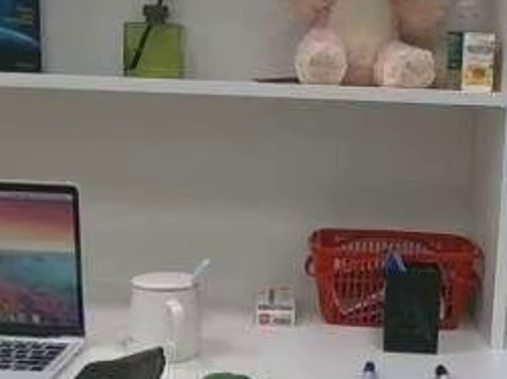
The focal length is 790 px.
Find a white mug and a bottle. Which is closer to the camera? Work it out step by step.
White mug: pixel (164, 297), depth ≈ 94.8 cm
Bottle: pixel (469, 17), depth ≈ 111.2 cm
Comparison: 94.8 < 111.2
Answer: white mug
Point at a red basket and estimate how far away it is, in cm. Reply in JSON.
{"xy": [348, 259], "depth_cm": 110.8}
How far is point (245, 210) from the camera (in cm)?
129.9
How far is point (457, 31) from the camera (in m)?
1.124
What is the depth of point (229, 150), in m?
1.290
